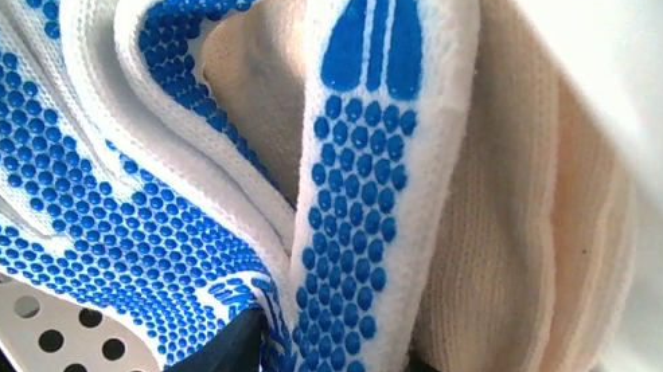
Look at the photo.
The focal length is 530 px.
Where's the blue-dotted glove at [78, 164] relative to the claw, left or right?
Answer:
My answer: left.
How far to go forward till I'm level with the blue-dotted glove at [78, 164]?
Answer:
0.020 meters.
